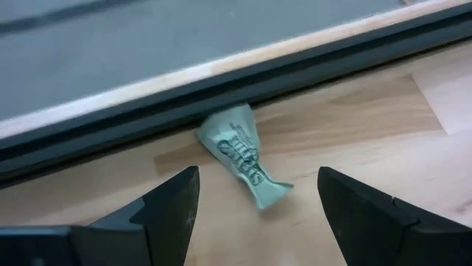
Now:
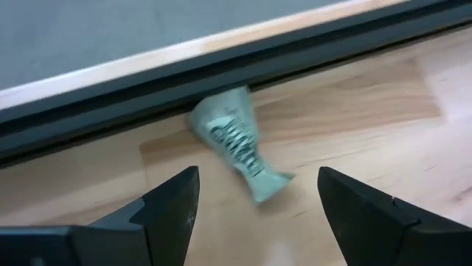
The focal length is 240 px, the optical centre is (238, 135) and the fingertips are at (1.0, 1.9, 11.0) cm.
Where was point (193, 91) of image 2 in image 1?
[200, 109]
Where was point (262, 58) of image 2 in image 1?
[264, 78]
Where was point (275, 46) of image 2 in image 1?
[275, 67]
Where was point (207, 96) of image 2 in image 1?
[213, 113]
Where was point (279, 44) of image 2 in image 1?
[278, 66]
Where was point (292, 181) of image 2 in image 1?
[293, 190]
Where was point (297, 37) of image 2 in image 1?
[296, 58]
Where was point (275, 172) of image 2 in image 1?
[277, 182]
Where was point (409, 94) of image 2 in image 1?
[409, 108]
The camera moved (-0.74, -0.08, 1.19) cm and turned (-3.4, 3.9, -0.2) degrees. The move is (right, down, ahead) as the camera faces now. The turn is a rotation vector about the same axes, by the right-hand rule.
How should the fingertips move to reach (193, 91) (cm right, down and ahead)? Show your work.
Same point in image 1: (200, 109)
Lens distortion: small
Without the rotation = (200, 109) rotated by (3.4, -3.9, 0.2) degrees = (183, 94)
Disparity in x = 183 - 193 = -10 px
Pixels from centre = 183 - 238 = -55 px
Depth = (focal length · move right - pixels from centre · move ahead) / disparity = (240 · (-0.74) - (-55) · 1.19) / (-10) = (-177.6 - (-65.45)) / (-10) = -112.15 / (-10) = 11.2 cm
Right of the camera = (x - centre x) · depth / focal length = (193 - 238) · 11.2 / 240 = -2.1 cm
Down from the camera = (y - centre y) · depth / focal length = (91 - 135) · 11.2 / 240 = -2.1 cm
From the fingertips = (right, down, depth) - fingertips = (-2.1, -2.1, 11.2) - (1.0, 1.9, 11.0) = (-3.1, -4.0, 0.2) cm
If I closed now, would that point be between the fingertips? no
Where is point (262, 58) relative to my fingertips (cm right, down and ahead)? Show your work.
Same point in image 1: (264, 78)
Lens distortion: small
Without the rotation = (264, 78) rotated by (3.4, -3.9, 0.2) degrees = (248, 63)
Disparity in x = 248 - 262 = -14 px
Pixels from centre = 248 - 238 = 10 px
Depth = (focal length · move right - pixels from centre · move ahead) / disparity = (240 · (-0.74) - 10 · 1.19) / (-14) = (-177.6 - 11.9) / (-14) = -189.5 / (-14) = 13.5 cm
Right of the camera = (x - centre x) · depth / focal length = (262 - 238) · 13.5 / 240 = 1.4 cm
Down from the camera = (y - centre y) · depth / focal length = (58 - 135) · 13.5 / 240 = -4.3 cm
From the fingertips = (right, down, depth) - fingertips = (1.4, -4.3, 13.5) - (1.0, 1.9, 11.0) = (0.4, -6.2, 2.5) cm
If I closed now, would that point be between the fingertips? no
